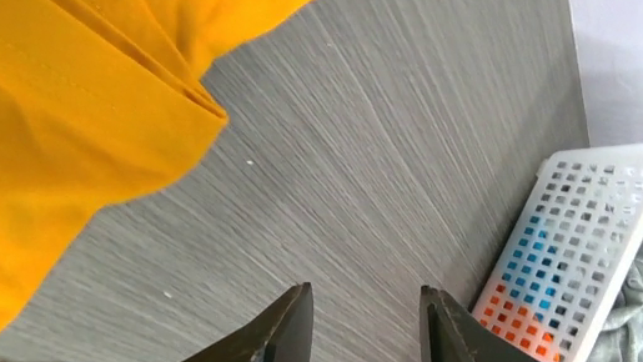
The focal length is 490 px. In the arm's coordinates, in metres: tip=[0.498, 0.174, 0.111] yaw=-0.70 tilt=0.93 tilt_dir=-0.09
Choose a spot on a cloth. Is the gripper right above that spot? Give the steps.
Cloth: at (99, 36)
Where the gripper would land: (212, 229)
Error right in the image ≈ -0.045 m
Error up in the image ≈ 0.074 m
Image right, in the arm's axes = (cos(yaw), sin(yaw)) = (cos(-0.70), sin(-0.70)) = (0.765, -0.644)
Image up, in the arm's axes = (-sin(yaw), cos(yaw)) = (0.644, 0.765)
Move = error right × image right + error up × image up = -0.045 × (0.765, -0.644) + 0.074 × (0.644, 0.765) = (0.013, 0.086) m
Goal = tip + move = (0.498, 0.174) + (0.013, 0.086) = (0.511, 0.260) m
Length of the move = √(0.013² + 0.086²) = 0.087 m
Lined up (within 0.02 m)? 0.087 ≥ 0.02, so no
